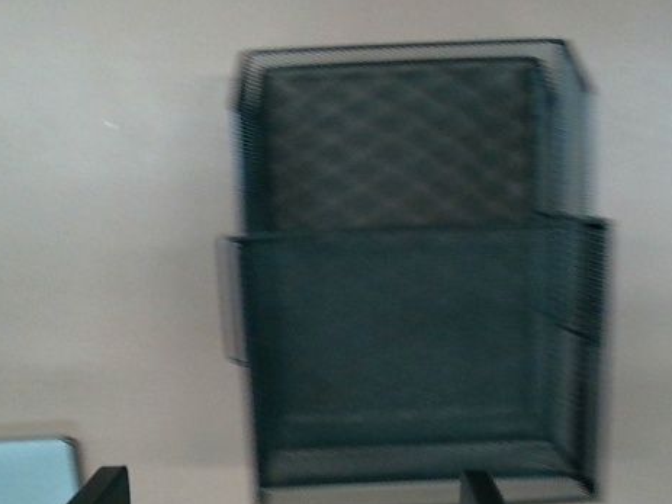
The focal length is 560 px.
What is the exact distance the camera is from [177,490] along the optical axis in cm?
54.8

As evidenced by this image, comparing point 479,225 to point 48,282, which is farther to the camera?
point 48,282

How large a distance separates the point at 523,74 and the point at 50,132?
0.42 m

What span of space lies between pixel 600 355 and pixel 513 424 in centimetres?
16.5

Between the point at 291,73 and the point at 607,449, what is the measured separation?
1.529 feet

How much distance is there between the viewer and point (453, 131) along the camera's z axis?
1.656 feet

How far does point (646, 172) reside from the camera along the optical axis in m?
0.51

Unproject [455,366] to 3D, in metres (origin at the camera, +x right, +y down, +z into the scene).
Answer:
(0.113, 0.109, 0.526)

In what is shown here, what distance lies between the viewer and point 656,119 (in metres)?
0.50

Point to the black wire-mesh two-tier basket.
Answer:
[414,269]

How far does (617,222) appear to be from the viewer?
1.685 ft

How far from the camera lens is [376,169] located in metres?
0.51

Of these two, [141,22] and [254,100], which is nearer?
[254,100]

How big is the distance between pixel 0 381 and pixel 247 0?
1.397ft

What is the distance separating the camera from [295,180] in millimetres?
510

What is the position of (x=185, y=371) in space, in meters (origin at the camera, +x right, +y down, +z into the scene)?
(-0.145, 0.114, 0.534)

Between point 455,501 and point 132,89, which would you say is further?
point 132,89

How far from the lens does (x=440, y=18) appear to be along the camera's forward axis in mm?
496
